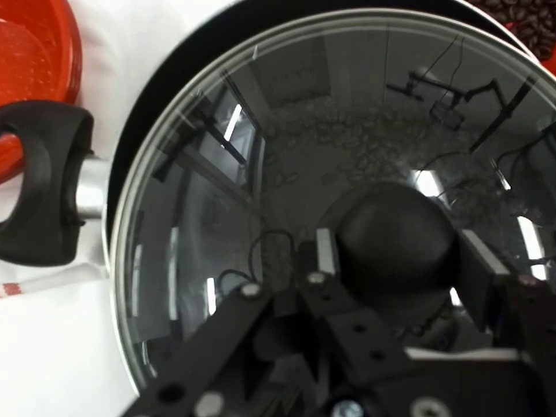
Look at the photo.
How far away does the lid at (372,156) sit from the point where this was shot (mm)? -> 217 mm from the camera.
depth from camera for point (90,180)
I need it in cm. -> About 22.9 cm from the camera.
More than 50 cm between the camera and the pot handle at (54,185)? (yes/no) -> no
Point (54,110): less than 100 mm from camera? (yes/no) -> no
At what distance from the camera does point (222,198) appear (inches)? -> Around 8.7 in.
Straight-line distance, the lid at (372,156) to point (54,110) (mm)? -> Looks like 166 mm.
